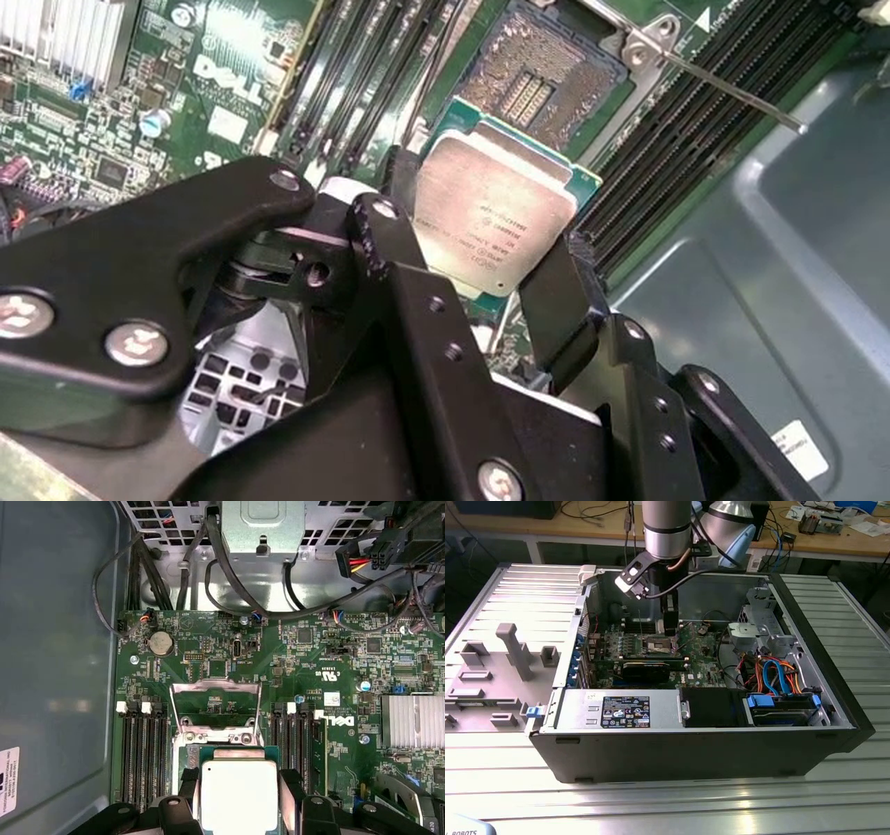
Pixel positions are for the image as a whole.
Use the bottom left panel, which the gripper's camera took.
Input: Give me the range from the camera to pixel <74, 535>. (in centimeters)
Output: ~17.7 cm.
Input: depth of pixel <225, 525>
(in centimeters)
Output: ~15.9 cm.
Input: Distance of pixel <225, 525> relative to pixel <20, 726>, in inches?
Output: ~6.1 in.
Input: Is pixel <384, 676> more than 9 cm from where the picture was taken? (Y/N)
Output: Y.
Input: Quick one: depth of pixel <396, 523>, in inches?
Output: ~6.1 in.
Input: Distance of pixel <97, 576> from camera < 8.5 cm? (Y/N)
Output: N.
